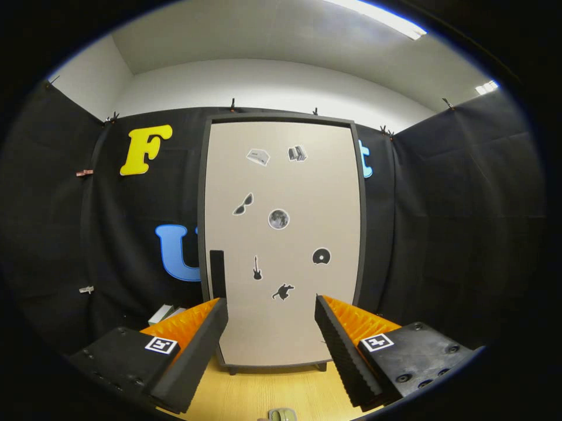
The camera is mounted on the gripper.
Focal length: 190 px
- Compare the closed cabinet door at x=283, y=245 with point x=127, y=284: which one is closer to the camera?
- The closed cabinet door at x=283, y=245 is nearer.
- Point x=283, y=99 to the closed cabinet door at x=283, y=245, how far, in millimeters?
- 1103 mm or so.
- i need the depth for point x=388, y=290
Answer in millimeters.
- Maybe 1071 mm.
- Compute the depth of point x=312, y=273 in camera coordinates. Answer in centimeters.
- It's roughly 39.3 cm from the lens.
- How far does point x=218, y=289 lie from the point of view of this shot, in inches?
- Maybe 14.2 in.
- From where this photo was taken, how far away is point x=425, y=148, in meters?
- 0.903 m or so.
